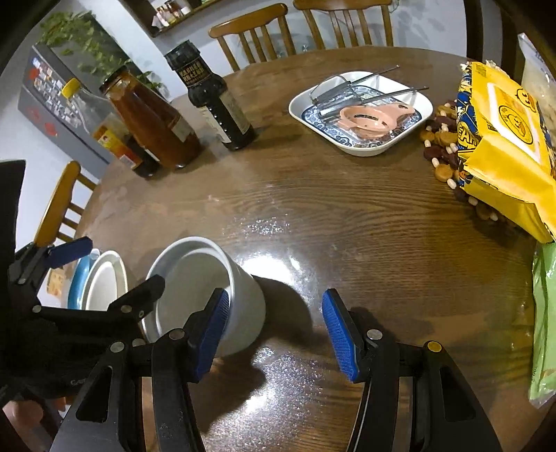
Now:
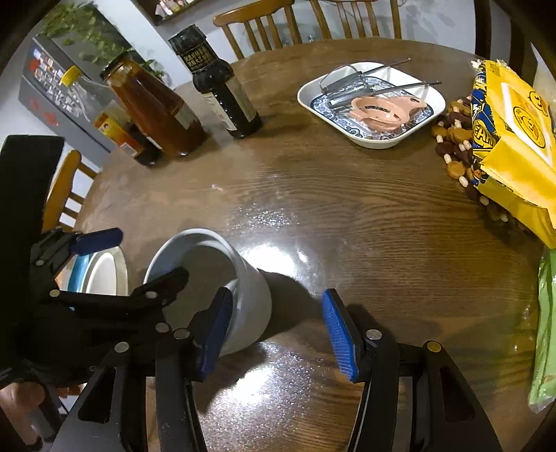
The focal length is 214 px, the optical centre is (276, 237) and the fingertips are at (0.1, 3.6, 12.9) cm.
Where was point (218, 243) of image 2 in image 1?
[213, 250]
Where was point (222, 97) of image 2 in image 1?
[216, 110]
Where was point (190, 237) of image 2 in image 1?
[186, 245]
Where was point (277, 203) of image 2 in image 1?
[270, 212]
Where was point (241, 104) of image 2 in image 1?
[235, 117]
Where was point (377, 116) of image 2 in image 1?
[365, 125]
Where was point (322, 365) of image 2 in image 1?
[315, 366]
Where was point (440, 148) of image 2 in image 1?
[427, 152]
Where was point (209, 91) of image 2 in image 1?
[203, 105]
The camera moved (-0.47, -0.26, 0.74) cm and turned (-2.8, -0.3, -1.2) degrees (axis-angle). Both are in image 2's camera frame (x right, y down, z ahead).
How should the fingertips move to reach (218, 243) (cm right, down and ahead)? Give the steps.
In image 1: (213, 250)
Lens distortion: small
Corrected for the turn = (213, 250) rotated by (2.8, 0.3, 1.2) degrees = (214, 238)
Shift in y = 238 - 243 = -5 px, too small to triangulate
Depth by eye ~ 12.2 cm
Right of the camera = (x - centre x) * depth / focal length = (218 - 276) * 12.2 / 214 = -3.3 cm
Down from the camera = (y - centre y) * depth / focal length = (243 - 237) * 12.2 / 214 = 0.3 cm
From the fingertips = (right, down, depth) - fingertips = (-3.3, 0.3, 12.2) - (0.1, 3.6, 12.9) = (-3.4, -3.3, -0.7) cm
Is that point where the fingertips would close? no
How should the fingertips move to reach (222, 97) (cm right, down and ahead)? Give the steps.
In image 1: (216, 110)
Lens distortion: too large to triangulate
Depth by eye ~ 18.3 cm
Right of the camera ~ -5.6 cm
Down from the camera ~ -14.5 cm
From the fingertips = (right, down, depth) - fingertips = (-5.6, -14.5, 18.3) - (0.1, 3.6, 12.9) = (-5.7, -18.1, 5.4) cm
Is that point where the fingertips would close? no
